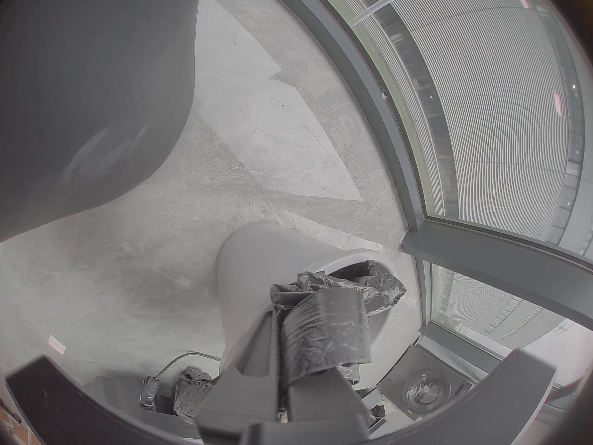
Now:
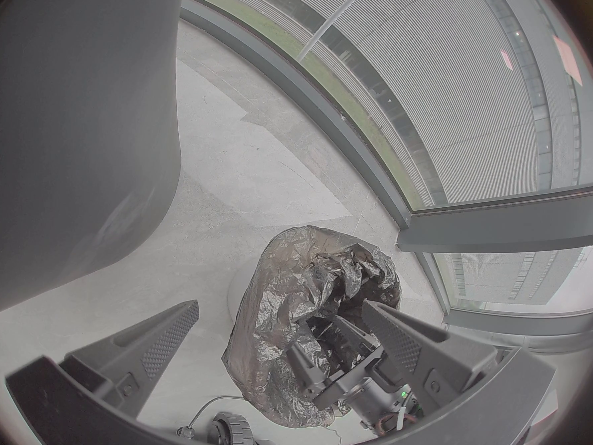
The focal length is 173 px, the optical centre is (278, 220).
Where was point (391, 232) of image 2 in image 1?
[399, 230]
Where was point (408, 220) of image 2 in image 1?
[420, 223]
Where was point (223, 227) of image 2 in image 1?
[227, 184]
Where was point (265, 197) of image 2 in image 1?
[279, 160]
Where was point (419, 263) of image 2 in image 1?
[415, 268]
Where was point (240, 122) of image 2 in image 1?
[269, 73]
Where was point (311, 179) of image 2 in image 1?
[333, 152]
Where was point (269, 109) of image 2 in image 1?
[304, 65]
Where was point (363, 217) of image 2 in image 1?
[376, 207]
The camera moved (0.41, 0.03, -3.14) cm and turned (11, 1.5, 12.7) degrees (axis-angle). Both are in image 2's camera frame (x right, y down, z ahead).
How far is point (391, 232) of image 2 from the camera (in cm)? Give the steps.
Same point in image 1: (399, 230)
Lens distortion: too large to triangulate
Estimated depth: about 55.8 cm
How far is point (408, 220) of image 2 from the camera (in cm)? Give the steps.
Same point in image 1: (420, 223)
Lens distortion: too large to triangulate
Estimated depth: about 55.0 cm
